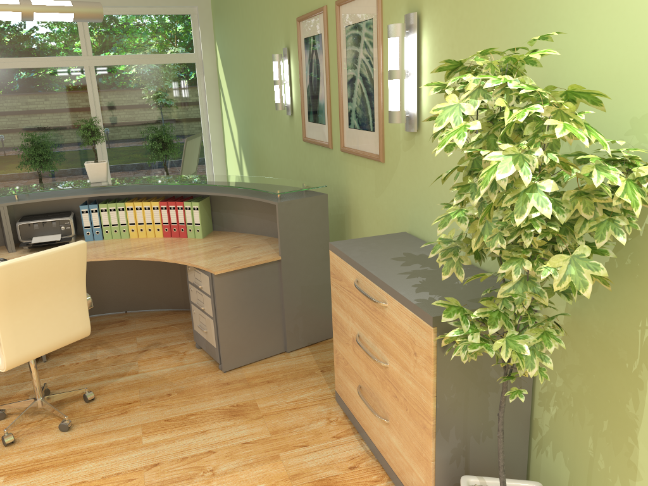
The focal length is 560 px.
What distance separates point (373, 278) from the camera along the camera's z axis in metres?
2.52

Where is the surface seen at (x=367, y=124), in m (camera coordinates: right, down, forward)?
(0.27, -0.74, 3.54)

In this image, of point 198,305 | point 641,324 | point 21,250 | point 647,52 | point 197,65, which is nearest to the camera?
point 647,52

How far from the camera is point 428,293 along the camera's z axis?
226 cm

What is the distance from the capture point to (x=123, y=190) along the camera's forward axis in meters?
4.32

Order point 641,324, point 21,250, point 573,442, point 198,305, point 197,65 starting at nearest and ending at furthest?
point 641,324 < point 573,442 < point 198,305 < point 21,250 < point 197,65

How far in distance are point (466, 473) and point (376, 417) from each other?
49 cm

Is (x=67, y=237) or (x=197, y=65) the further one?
(x=197, y=65)

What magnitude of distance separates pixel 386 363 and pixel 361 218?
152 cm

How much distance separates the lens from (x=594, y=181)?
132 cm

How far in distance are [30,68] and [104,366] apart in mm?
5946

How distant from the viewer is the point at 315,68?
171 inches

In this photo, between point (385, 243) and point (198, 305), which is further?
point (198, 305)

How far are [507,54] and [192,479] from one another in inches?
93.1

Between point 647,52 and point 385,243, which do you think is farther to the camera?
point 385,243

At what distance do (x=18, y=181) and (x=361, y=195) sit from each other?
659 cm

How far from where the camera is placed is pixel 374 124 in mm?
3438

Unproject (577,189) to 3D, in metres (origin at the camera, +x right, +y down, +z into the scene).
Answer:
(0.70, -0.15, 1.55)

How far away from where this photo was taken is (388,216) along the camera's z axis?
342cm

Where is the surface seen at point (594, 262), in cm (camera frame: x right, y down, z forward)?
(71, 5, 146)

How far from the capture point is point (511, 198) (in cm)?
138

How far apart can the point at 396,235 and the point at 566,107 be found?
72.2 inches

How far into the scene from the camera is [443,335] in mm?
1916
